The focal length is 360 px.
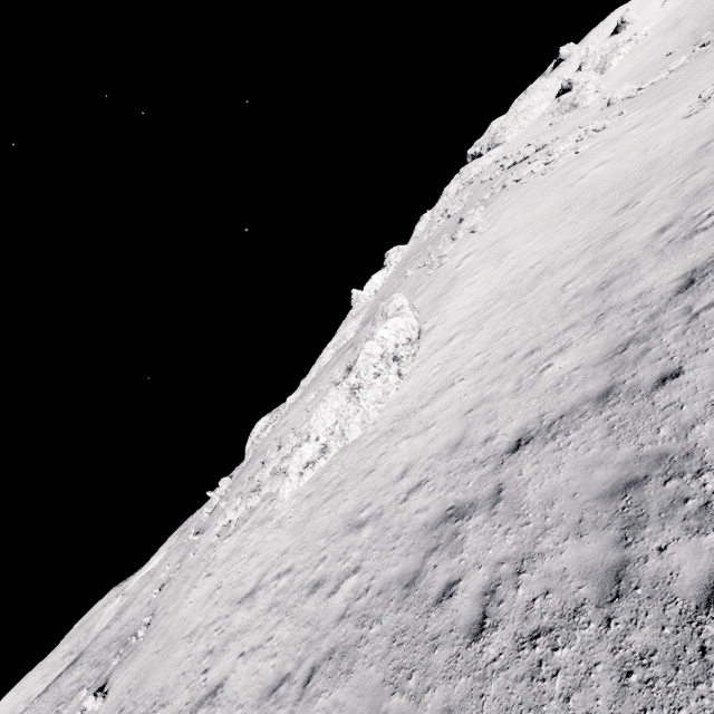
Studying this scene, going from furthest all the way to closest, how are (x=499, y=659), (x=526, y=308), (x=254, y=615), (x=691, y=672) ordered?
(x=526, y=308) > (x=254, y=615) > (x=499, y=659) > (x=691, y=672)

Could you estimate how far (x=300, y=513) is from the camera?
15289mm

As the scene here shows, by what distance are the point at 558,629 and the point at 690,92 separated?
31684mm

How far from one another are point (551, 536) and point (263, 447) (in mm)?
24829

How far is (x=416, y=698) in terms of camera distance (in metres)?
5.57

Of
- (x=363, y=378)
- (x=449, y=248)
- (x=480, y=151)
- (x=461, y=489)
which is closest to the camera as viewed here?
(x=461, y=489)

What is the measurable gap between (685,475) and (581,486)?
4.98ft

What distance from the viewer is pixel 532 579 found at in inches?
221

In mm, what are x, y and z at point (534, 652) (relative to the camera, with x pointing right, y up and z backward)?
(2395, -3971, -4805)

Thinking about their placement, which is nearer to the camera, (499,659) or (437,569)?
(499,659)

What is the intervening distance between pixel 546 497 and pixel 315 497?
10.9m

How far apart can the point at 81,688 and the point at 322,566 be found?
256 ft

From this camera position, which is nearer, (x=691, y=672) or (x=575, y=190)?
(x=691, y=672)

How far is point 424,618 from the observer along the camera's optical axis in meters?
6.65

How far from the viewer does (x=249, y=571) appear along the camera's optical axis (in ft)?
48.1

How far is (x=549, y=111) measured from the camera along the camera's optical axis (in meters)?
60.8

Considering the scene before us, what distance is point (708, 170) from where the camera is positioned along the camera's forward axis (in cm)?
1309

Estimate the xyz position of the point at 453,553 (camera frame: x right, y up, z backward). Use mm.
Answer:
(1991, -4063, -7367)

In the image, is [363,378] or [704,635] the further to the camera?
[363,378]

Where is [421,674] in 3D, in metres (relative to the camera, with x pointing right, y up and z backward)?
(1.05, -5.19, -5.83)

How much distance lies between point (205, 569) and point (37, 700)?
85227 millimetres

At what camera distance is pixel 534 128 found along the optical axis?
58719mm

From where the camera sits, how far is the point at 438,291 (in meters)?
24.1
